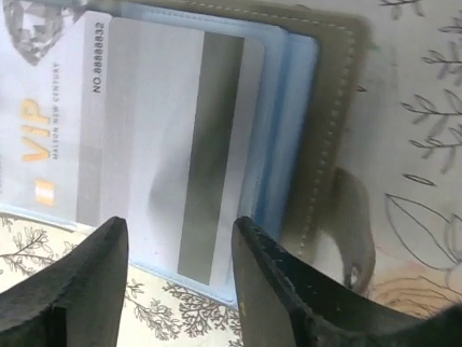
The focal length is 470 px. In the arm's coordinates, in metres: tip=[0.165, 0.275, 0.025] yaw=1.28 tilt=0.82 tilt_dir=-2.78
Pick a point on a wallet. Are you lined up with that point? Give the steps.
Wallet: pixel (166, 95)
Going straight down, the gripper lands at: (196, 217)
Offset right in the image ~ -0.009 m
Offset up in the image ~ 0.040 m
Image right, in the arm's axes = (cos(yaw), sin(yaw)) = (cos(1.28), sin(1.28)) = (0.287, 0.958)
Image up, in the arm's axes = (-sin(yaw), cos(yaw)) = (-0.958, 0.287)
Move = offset right * image right + offset up * image up = -0.009 * (0.287, 0.958) + 0.040 * (-0.958, 0.287) = (-0.041, 0.003) m
New position = tip + move = (0.165, 0.275) + (-0.041, 0.003) = (0.124, 0.278) m
Distance to move = sqrt((-0.041)**2 + 0.003**2) = 0.041 m
Lined up (within 0.02 m)? 0.041 >= 0.02, so no
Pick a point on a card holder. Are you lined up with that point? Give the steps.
Card holder: pixel (312, 41)
Going straight down, the gripper lands at: (196, 217)
Offset right in the image ~ 0.035 m
Offset up in the image ~ 0.056 m
Image right, in the arm's axes = (cos(yaw), sin(yaw)) = (cos(1.28), sin(1.28)) = (0.287, 0.958)
Image up, in the arm's axes = (-sin(yaw), cos(yaw)) = (-0.958, 0.287)
Move = offset right * image right + offset up * image up = 0.035 * (0.287, 0.958) + 0.056 * (-0.958, 0.287) = (-0.044, 0.050) m
New position = tip + move = (0.165, 0.275) + (-0.044, 0.050) = (0.121, 0.325) m
Distance to move = sqrt((-0.044)**2 + 0.050**2) = 0.067 m
Lined up (within 0.02 m)? 0.067 >= 0.02, so no
